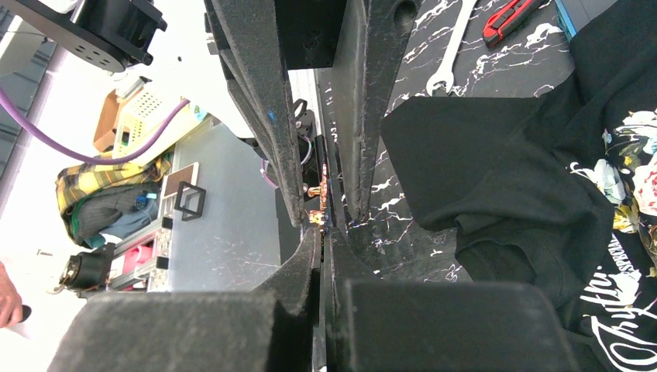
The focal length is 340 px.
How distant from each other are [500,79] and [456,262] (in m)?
0.263

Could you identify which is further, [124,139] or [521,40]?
[124,139]

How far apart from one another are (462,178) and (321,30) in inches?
14.15

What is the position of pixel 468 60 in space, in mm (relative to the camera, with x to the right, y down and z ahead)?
(212, -196, 509)

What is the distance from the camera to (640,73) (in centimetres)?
32.6

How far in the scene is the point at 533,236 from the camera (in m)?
0.362

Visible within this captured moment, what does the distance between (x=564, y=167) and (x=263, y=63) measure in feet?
1.245

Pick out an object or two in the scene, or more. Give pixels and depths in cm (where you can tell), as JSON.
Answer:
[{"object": "wrench", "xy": [449, 54], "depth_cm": 52.6}, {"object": "thin gold brooch", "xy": [323, 191]}]

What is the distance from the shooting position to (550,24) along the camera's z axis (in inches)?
17.73

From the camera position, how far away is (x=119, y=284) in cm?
90.9

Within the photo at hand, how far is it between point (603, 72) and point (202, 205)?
2.579ft

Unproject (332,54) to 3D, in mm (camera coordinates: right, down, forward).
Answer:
(2, -64, 159)

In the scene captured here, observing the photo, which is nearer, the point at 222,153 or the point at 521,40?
the point at 521,40

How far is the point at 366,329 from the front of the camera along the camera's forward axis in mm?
32

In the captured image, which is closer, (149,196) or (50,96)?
(149,196)

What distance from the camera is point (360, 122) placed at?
12.4cm

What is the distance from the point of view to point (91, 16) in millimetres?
328

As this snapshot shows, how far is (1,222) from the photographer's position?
171.2 cm
